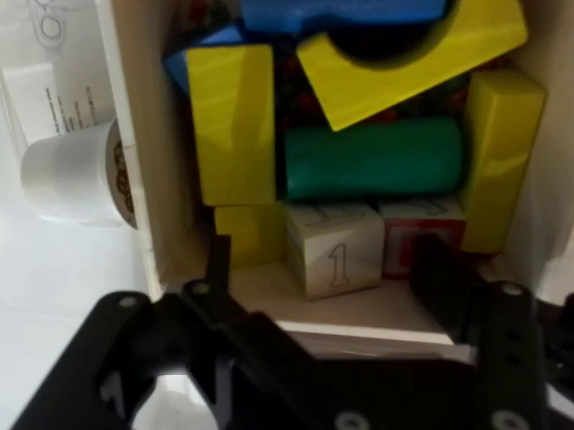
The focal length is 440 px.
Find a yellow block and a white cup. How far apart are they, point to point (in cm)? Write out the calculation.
Yellow block: at (233, 119), depth ≈ 15.6 cm
White cup: at (69, 176), depth ≈ 17.3 cm
Offset across the image ≈ 6.8 cm
Depth offset = 17.3 - 15.6 = 1.7 cm
Distance = sqrt(offset across the image^2 + depth offset^2) = sqrt(6.8^2 + 1.7^2) = 7.0 cm
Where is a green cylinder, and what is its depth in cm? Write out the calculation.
Pixel: (374, 157)
Opposite edges: (284, 166), (463, 153)
Size in the image = sqrt((463 - 284)^2 + (166 - 153)^2) = 179 px
Actual size ≈ 6.1 cm
Depth = focal length * actual size / size in the image = 440 * 6.1 / 179 = 15.0 cm
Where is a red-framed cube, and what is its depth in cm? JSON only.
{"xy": [404, 230], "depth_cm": 15.7}
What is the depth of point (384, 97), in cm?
14.0
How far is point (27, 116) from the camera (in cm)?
20.6
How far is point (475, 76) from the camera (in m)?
0.145
